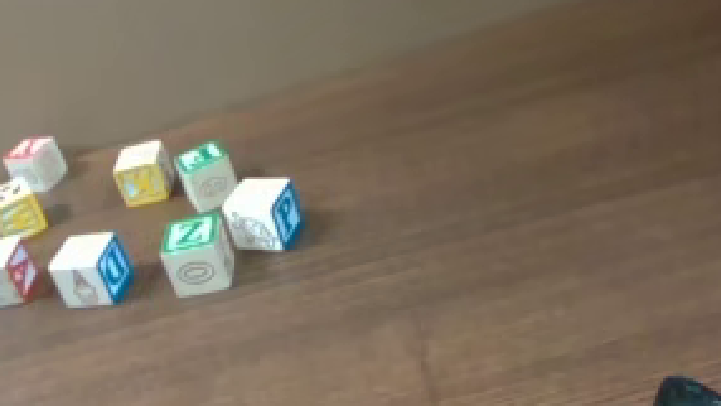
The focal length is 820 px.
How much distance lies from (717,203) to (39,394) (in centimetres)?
33.7

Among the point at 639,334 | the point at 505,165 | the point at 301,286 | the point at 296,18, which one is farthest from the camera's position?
the point at 296,18

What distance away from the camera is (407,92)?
0.580 metres

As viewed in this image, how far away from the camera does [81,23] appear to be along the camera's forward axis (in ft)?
1.884

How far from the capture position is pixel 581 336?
35.6 centimetres

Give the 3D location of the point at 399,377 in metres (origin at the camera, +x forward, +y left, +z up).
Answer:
(0.358, -0.015, -0.072)

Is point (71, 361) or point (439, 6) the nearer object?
point (71, 361)

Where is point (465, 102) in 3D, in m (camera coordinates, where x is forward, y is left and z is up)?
(0.549, -0.067, 0.067)

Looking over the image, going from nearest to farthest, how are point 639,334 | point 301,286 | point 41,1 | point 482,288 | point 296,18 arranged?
point 639,334, point 482,288, point 301,286, point 41,1, point 296,18

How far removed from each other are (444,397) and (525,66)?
297 mm

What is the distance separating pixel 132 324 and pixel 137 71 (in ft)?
0.802

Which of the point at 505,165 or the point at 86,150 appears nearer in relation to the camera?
the point at 505,165

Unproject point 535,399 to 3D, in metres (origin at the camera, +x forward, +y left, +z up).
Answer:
(0.335, -0.066, -0.074)

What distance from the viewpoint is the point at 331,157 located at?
527 millimetres

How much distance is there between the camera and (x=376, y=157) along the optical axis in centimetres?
51.5

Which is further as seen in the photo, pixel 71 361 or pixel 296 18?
pixel 296 18

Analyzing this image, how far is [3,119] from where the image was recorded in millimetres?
598

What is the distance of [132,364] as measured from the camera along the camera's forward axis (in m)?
0.399

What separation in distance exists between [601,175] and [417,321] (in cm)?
13.7

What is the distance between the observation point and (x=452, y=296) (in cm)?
39.2

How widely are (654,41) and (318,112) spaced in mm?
227

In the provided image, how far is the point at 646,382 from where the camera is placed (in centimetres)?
33.0

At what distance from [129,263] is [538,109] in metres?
0.263
